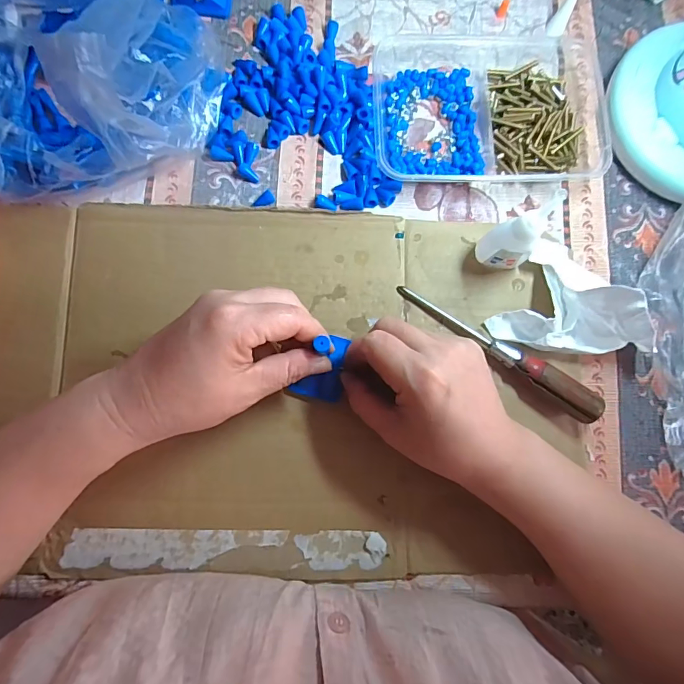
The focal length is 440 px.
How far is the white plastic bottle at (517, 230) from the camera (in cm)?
28.7
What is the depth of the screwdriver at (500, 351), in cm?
30.4
